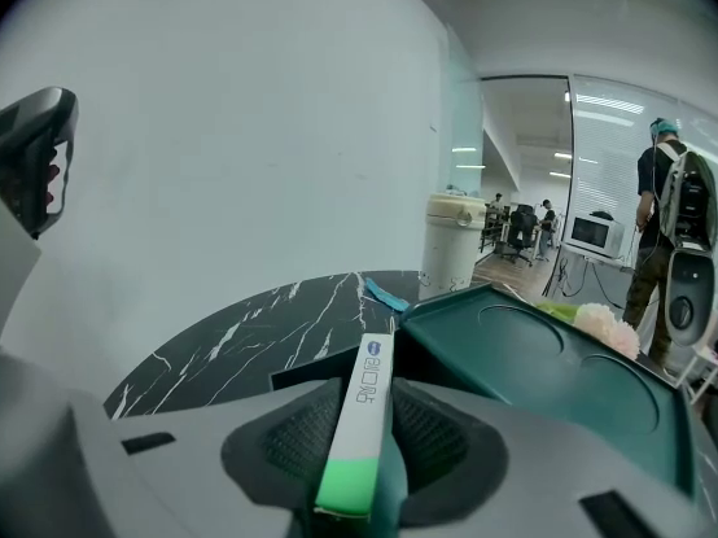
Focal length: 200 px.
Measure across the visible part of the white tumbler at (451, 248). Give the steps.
Real size ≈ 7.7 cm
Endpoints: (425, 245), (477, 251)
Apparent size = sqrt((477 - 425)^2 + (251 - 245)^2) = 52 px
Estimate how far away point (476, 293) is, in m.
0.204
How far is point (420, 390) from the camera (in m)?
0.078
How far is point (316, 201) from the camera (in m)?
0.687
